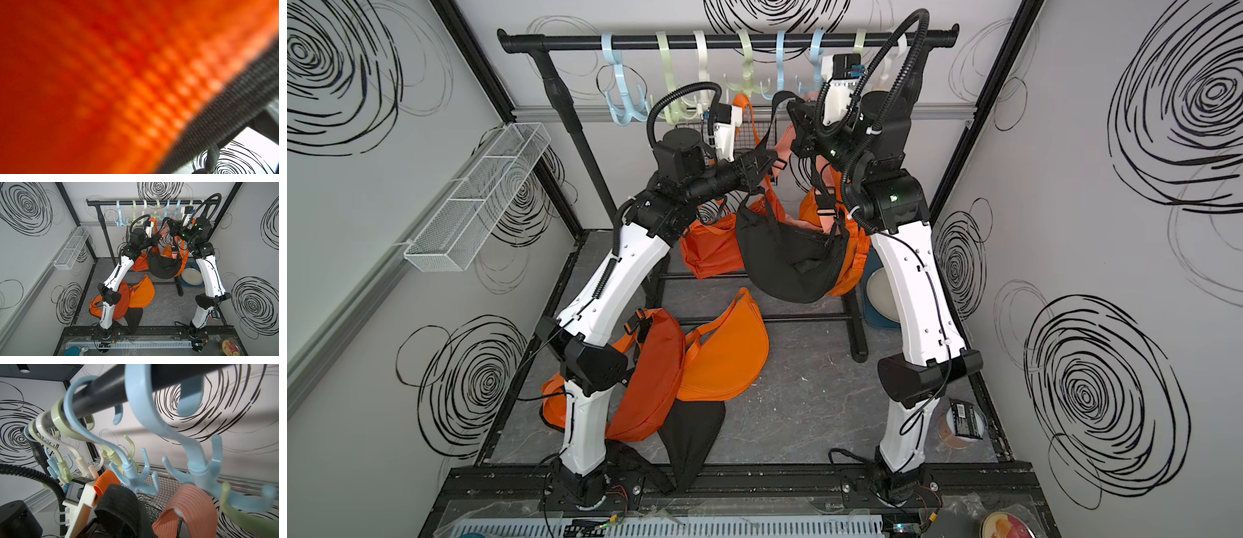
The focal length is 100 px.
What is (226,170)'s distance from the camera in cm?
50.1

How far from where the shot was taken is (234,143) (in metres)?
0.477

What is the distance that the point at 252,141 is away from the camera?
443 mm

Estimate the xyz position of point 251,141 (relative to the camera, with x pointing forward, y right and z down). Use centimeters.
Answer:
(44.5, 49.2, 22.2)

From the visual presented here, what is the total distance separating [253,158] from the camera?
1.467 feet

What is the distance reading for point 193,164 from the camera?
1.916 ft

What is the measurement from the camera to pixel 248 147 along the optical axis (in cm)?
45.2

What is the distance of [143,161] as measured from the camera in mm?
62

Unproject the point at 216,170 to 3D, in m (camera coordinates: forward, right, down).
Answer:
(0.524, 0.399, 0.406)

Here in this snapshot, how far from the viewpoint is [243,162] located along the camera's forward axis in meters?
0.466

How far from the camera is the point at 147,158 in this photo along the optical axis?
0.207ft
